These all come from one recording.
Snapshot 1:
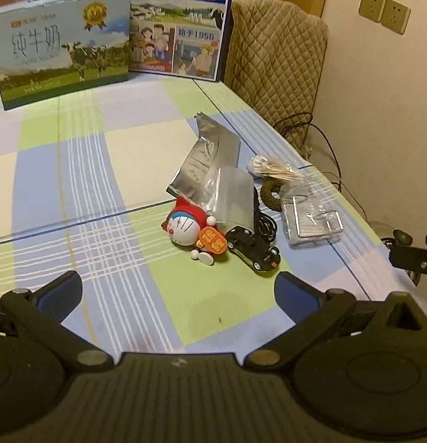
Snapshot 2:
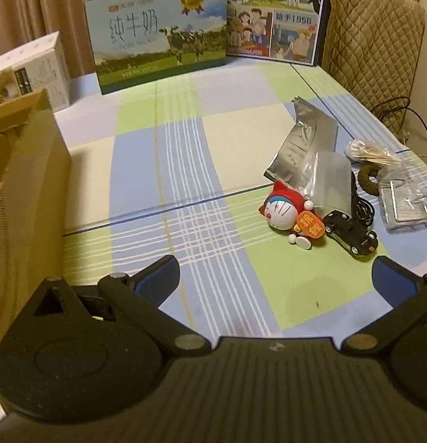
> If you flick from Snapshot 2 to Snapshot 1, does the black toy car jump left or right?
left
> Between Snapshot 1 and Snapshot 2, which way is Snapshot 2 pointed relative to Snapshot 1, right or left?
left
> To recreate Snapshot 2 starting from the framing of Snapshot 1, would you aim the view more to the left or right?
left
